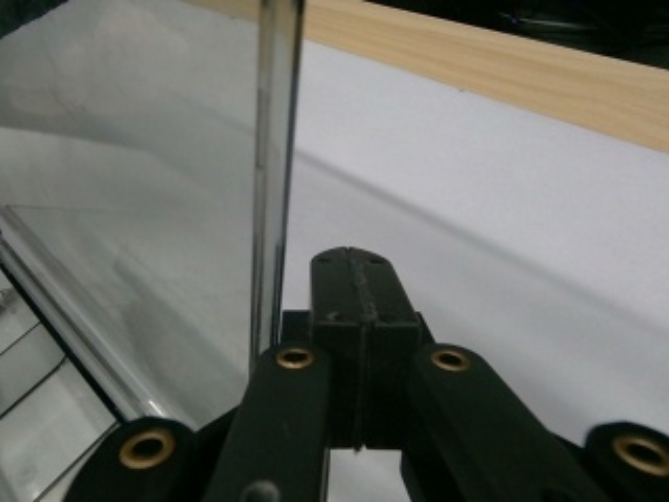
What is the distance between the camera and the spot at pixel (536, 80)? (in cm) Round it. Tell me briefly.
Relative to the camera, the spot at pixel (536, 80) sits at a depth of 29cm.

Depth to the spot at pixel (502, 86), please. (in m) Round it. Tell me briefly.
The camera is separated from the spot at pixel (502, 86) by 0.29m.

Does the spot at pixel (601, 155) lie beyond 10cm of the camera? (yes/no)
Yes

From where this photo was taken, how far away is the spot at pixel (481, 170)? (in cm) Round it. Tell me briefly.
The range from the camera to the spot at pixel (481, 170) is 22cm.

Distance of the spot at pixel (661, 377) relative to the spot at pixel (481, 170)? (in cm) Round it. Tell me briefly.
distance from the spot at pixel (481, 170) to the spot at pixel (661, 377) is roughly 11cm

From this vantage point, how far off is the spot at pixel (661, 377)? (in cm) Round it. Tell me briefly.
The z-distance from the camera to the spot at pixel (661, 377) is 15cm.

